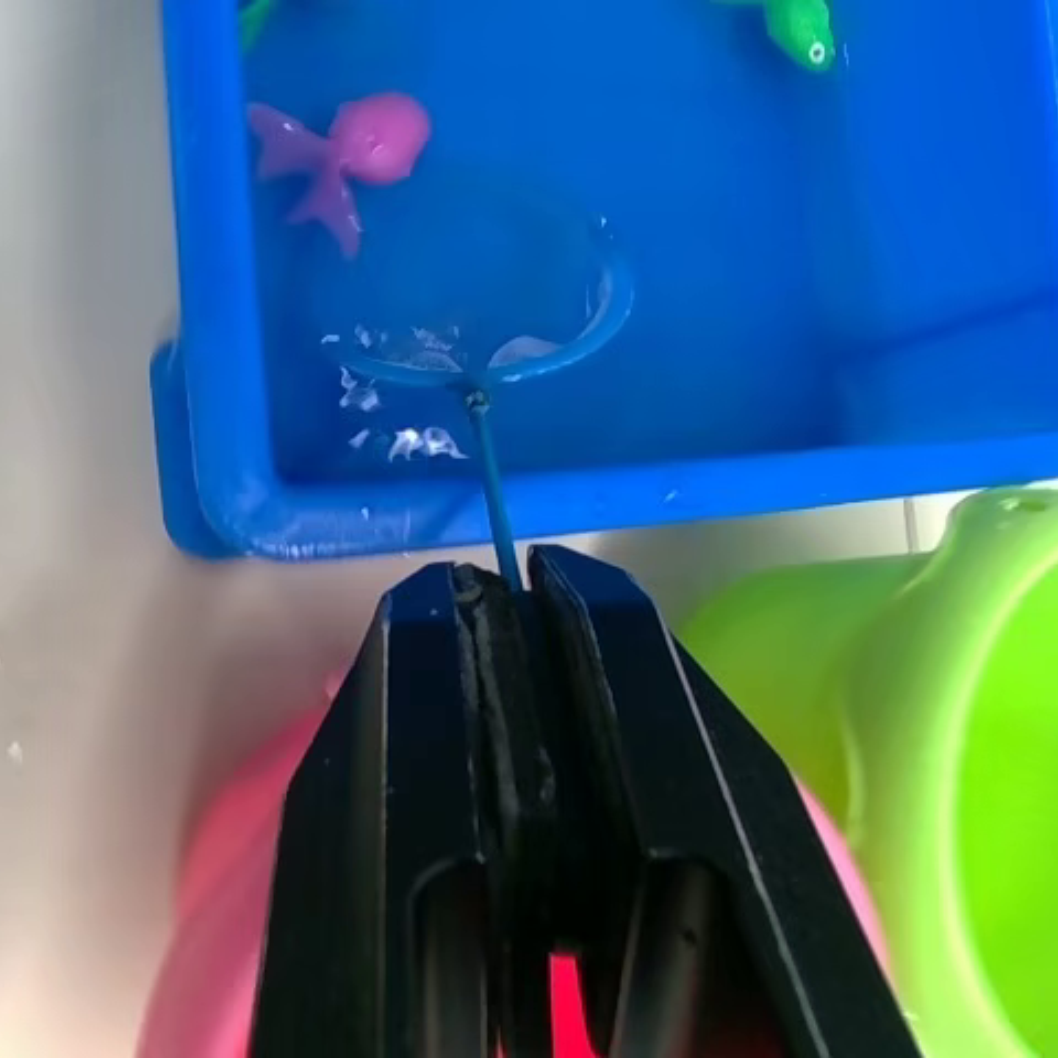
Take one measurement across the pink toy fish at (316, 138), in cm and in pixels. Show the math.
Physical span ≈ 3.1 cm
Edges: (262, 104), (389, 184)
Apparent span = √((389 - 262)² + (184 - 104)²) = 150 px
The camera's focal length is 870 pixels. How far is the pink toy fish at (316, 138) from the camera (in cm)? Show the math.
Distance from the camera = focal length × physical span / apparent span = 870 × 3.1 / 150 = 18.0 cm
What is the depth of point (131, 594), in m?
0.19
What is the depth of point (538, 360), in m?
0.20
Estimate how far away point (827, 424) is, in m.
0.24
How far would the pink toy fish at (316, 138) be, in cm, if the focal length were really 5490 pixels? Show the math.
Distance from the camera = focal length × physical span / apparent span = 5490 × 3.1 / 150 = 113.5 cm
